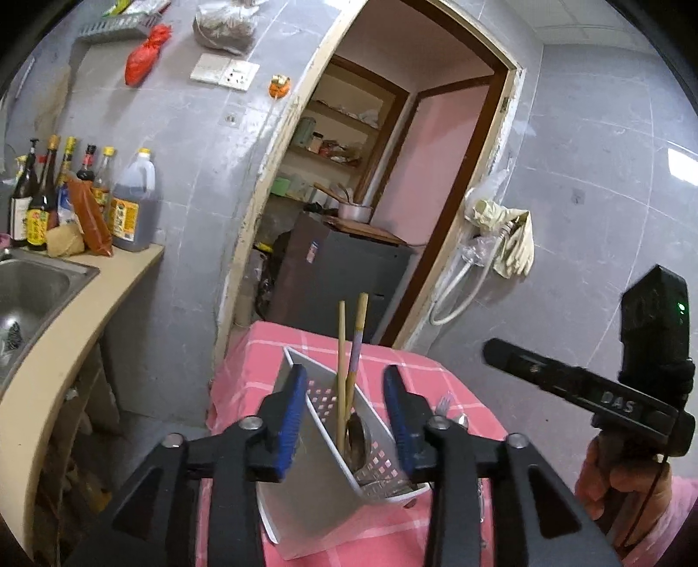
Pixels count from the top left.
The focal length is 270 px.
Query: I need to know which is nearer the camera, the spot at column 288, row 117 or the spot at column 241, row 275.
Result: The nearer one is the spot at column 288, row 117.
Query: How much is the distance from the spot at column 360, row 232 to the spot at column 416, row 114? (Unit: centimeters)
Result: I'd say 117.7 cm.
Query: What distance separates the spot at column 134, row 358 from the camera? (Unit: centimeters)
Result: 69.6 cm or so.
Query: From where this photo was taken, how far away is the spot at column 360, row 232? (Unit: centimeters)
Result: Approximately 124.4 cm.
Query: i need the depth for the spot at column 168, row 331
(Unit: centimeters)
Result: About 71.1 cm.
